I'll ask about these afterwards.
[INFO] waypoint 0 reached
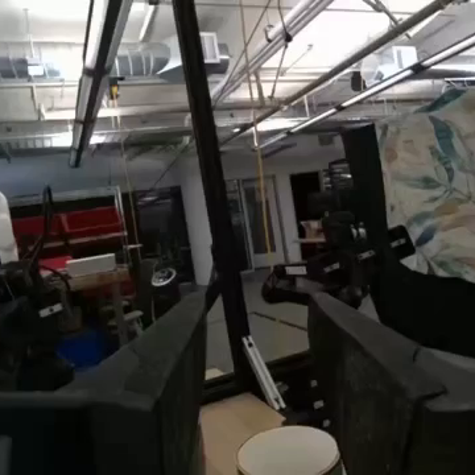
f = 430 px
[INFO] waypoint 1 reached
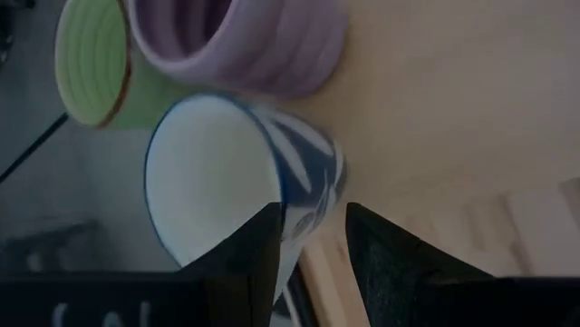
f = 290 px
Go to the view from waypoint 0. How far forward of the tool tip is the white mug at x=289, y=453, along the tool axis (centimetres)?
about 19.8cm
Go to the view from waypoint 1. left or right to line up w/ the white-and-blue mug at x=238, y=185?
left
